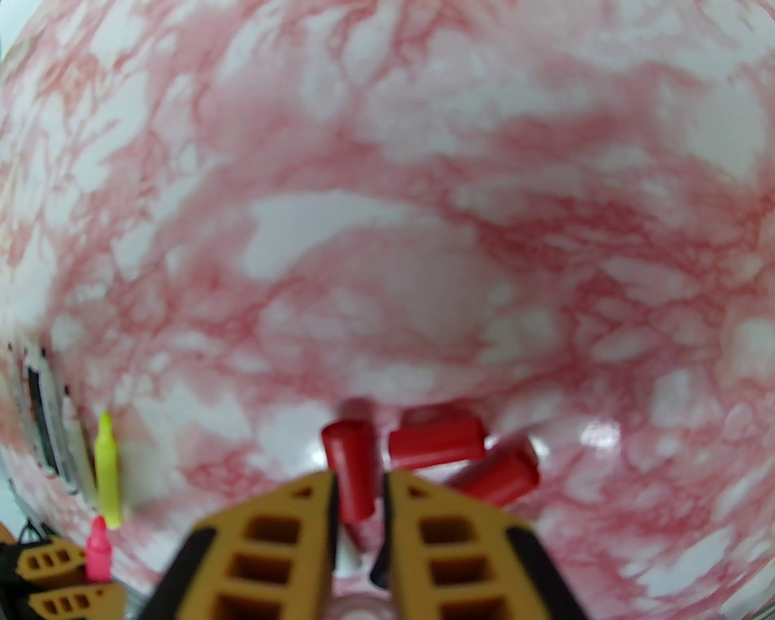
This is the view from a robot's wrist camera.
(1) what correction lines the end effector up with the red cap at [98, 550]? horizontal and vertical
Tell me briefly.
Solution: Approximately 13.1 centimetres to the left and 8.5 centimetres down.
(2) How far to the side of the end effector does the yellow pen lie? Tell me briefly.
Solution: Close to 16.7 centimetres to the left.
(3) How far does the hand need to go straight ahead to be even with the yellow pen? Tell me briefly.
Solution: About 7.3 centimetres.
